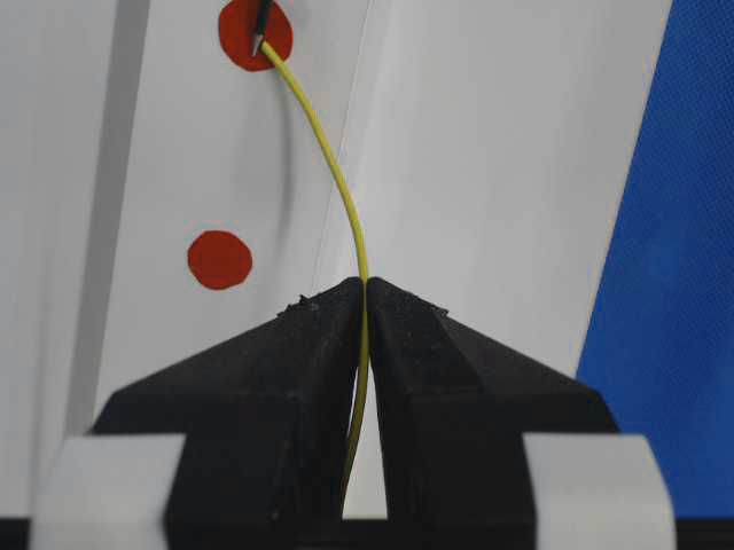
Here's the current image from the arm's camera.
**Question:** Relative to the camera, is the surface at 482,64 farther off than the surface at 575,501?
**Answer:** Yes.

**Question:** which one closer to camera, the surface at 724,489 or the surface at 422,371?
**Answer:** The surface at 422,371.

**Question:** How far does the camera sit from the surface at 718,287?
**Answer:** 228 mm.

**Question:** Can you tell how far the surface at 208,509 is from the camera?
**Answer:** 62 mm.

